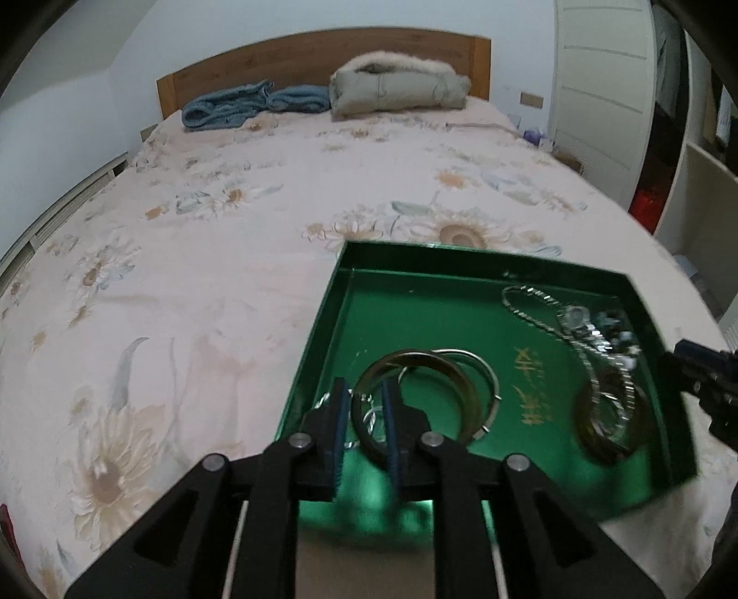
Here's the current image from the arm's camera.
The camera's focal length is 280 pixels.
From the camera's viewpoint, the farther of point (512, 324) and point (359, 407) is point (512, 324).
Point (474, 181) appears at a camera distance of 417 millimetres.
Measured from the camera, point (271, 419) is 159 millimetres away.
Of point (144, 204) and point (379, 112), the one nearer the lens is point (144, 204).
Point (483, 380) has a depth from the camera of 177 millimetres.
